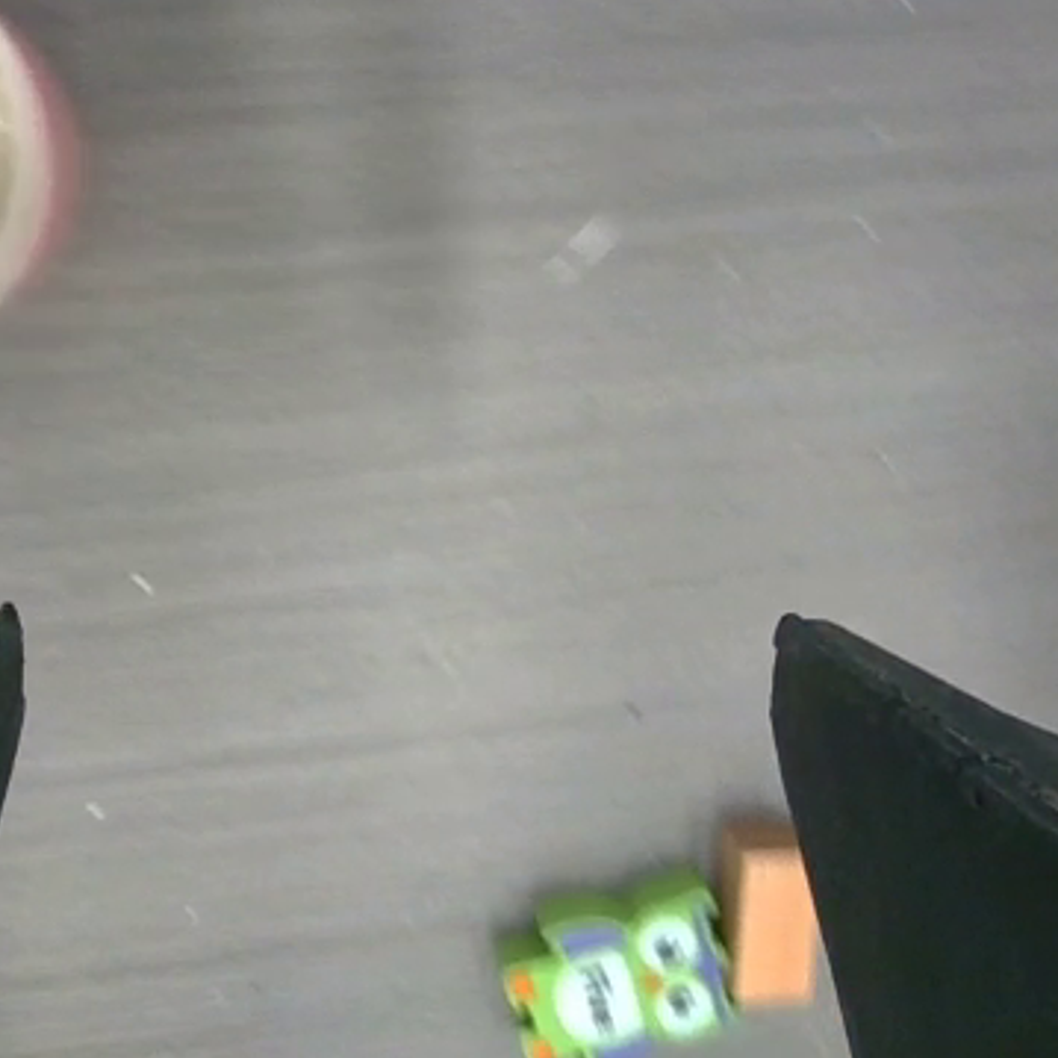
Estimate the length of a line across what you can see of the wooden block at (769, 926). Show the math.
True size ≈ 5.8 cm
Opposite edges: (758, 818), (778, 1006)
Size in the image = √((778 − 758)² + (1006 − 818)²) = 189 px
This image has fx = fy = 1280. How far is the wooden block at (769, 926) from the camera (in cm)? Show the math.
Depth = focal length × true size / size in the image = 1280 × 5.8 / 189 = 39.3 cm
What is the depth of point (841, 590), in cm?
39.3
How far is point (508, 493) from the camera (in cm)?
37.6
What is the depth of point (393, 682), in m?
0.385
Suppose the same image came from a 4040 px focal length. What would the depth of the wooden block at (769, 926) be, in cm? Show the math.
Depth = focal length × true size / size in the image = 4040 × 5.8 / 189 = 124.0 cm
